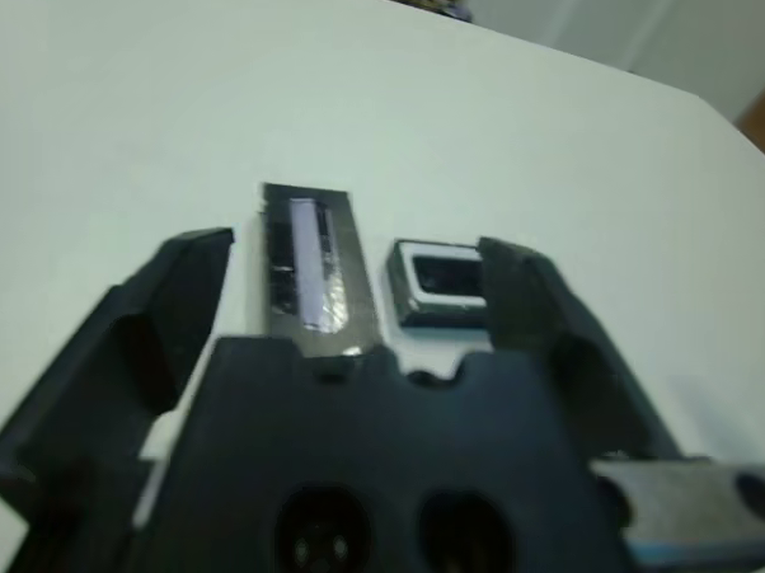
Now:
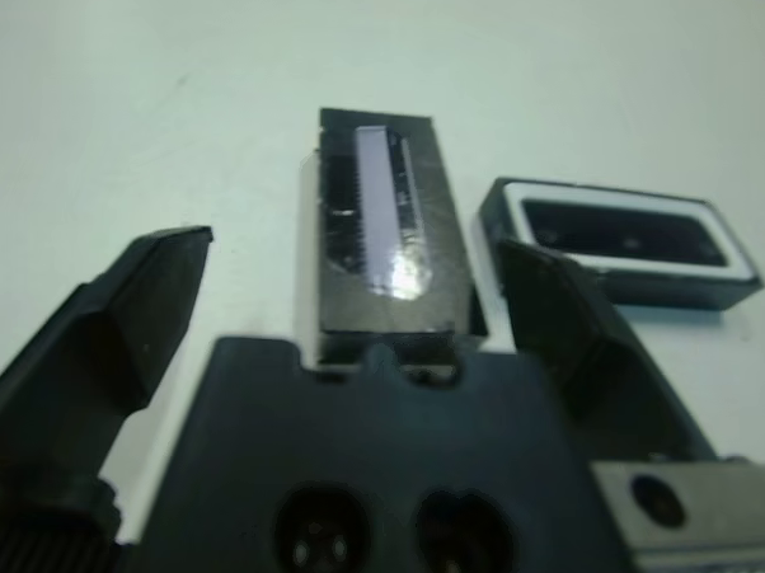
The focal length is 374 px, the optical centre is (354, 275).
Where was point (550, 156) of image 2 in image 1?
[438, 218]
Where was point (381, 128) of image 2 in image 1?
[309, 201]
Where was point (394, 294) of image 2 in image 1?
[322, 329]
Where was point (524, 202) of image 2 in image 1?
[413, 258]
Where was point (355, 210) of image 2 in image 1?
[290, 266]
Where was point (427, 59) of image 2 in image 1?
[346, 136]
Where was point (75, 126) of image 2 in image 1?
[41, 189]
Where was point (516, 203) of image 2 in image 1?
[408, 259]
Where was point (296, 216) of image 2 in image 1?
[243, 268]
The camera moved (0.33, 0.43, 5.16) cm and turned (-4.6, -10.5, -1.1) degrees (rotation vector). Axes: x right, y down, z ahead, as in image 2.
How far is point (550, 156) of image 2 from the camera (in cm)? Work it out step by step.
Same point in image 1: (438, 218)
Lens distortion: small
Corrected for the turn = (438, 218) rotated by (4.6, 10.5, 1.1) degrees = (518, 185)
Shift in x = 518 - 550 = -32 px
Pixels from centre = 518 - 354 = 164 px
Depth = (focal length × move right - pixels from centre × move ahead) / shift = (374 × 0.33 - 164 × 5.16) / (-32) = (123.42 - 846.24) / (-32) = -722.82 / (-32) = 22.6 cm
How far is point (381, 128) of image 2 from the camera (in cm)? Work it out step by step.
Same point in image 1: (309, 201)
Lens distortion: small
Corrected for the turn = (309, 201) rotated by (4.6, 10.5, 1.1) degrees = (379, 169)
Shift in y = 169 - 128 = 41 px
Pixels from centre = 169 - 275 = -106 px
Depth = (focal length × move down - pixels from centre × move ahead) / shift = (374 × 0.43 - (-106) × 5.16) / 41 = (160.82 - (-546.96)) / 41 = 707.78 / 41 = 17.3 cm
